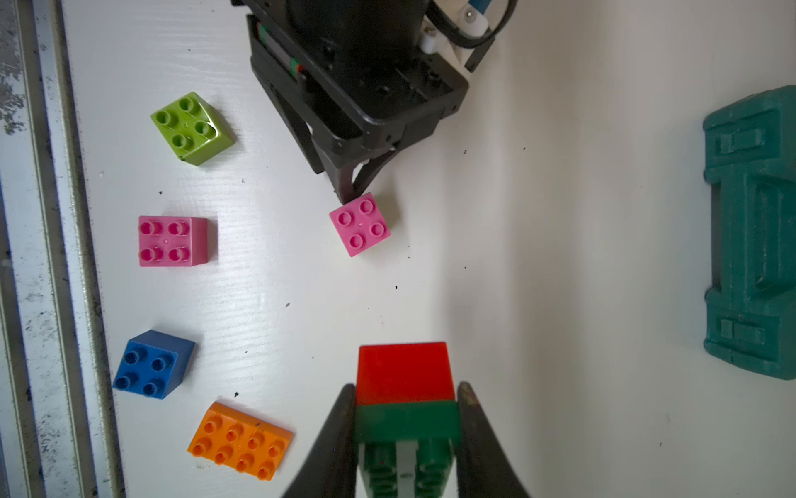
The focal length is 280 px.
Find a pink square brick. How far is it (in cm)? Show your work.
Position in the image: (357, 220)
Edges: (339, 235), (381, 214)
Span in the image = √((381 - 339)² + (235 - 214)²) = 47 px
Real span ≈ 3.4 cm
Depth = focal length × real span / span in the image = 280 × 3.4 / 47 = 20.3 cm
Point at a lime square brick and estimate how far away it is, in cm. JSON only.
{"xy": [197, 137], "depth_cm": 19.1}
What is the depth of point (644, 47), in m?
0.278
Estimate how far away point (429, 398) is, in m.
0.087
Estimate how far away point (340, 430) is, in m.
0.074
